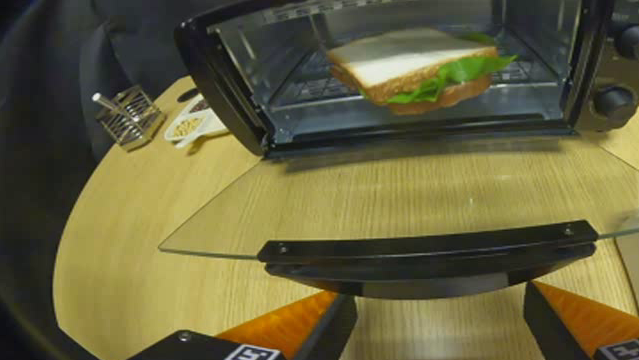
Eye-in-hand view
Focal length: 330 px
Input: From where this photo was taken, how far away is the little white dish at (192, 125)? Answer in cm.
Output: 49.2 cm.
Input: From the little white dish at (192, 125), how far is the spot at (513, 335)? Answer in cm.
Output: It comes to 51.0 cm.
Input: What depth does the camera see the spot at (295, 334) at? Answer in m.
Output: It's about 0.112 m away.
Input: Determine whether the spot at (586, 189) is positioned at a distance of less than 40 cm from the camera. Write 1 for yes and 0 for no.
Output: 1
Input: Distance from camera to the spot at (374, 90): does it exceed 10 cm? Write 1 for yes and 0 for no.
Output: 1
